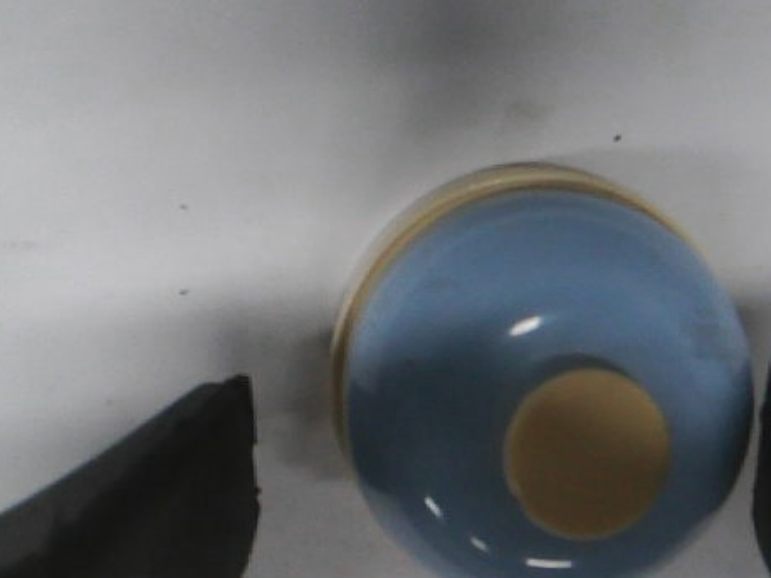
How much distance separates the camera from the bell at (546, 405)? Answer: It's about 9.7 centimetres away.
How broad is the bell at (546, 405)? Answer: 5.5 centimetres, roughly.
